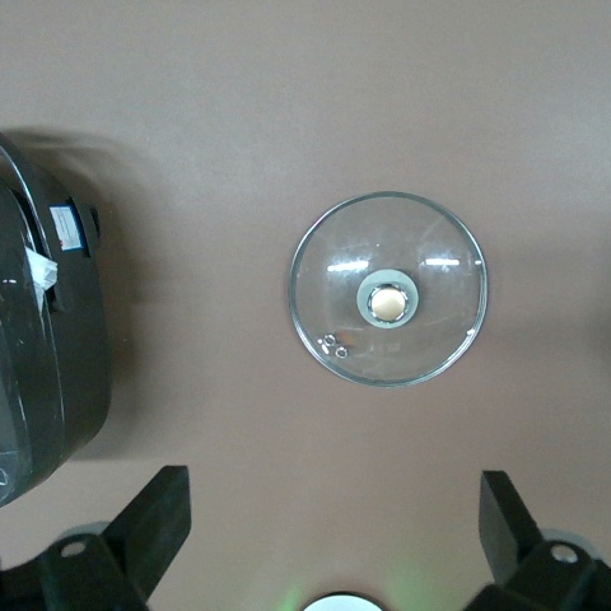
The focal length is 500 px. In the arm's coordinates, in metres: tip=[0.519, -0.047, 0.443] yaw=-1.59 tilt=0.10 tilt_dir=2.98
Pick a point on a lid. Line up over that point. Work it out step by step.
Lid: pixel (390, 274)
Going straight down, the gripper lands at: (362, 299)
Offset right in the image ≈ 0.032 m
Offset up in the image ≈ 0.029 m
Image right, in the arm's axes = (cos(yaw), sin(yaw)) = (cos(-1.59), sin(-1.59)) = (-0.019, -1.000)
Image up, in the arm's axes = (-sin(yaw), cos(yaw)) = (1.000, -0.019)
Move = offset right * image right + offset up * image up = 0.032 * (-0.019, -1.000) + 0.029 * (1.000, -0.019) = (0.028, -0.033) m
New position = tip + move = (0.519, -0.047) + (0.028, -0.033) = (0.547, -0.080) m
Length of the move = sqrt(0.028^2 + (-0.033)^2) = 0.043 m
Lined up before the move (within 0.02 m)? 0.043 >= 0.02, so no
